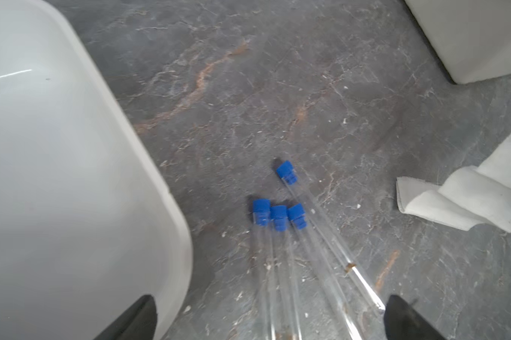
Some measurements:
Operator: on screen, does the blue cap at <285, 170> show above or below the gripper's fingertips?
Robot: above
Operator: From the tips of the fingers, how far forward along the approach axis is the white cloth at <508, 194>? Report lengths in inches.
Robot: 4.0 inches
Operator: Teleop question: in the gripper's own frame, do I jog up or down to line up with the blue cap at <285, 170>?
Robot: down
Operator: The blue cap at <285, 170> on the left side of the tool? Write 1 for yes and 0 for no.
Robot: 0
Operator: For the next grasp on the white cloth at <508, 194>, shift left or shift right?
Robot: right
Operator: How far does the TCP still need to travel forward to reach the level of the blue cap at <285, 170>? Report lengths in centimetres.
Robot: 15.0 centimetres
